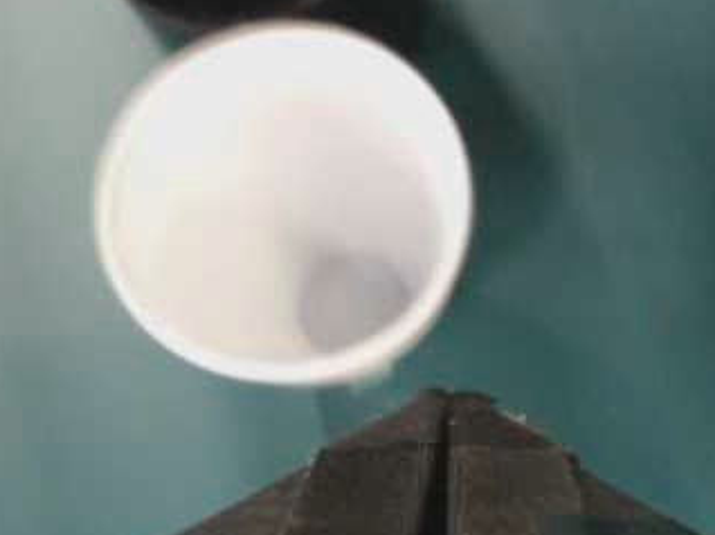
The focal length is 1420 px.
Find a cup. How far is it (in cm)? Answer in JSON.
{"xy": [288, 203], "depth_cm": 34.6}
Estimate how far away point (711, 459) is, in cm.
34.6
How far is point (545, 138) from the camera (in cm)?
37.2
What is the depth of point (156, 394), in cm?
36.5
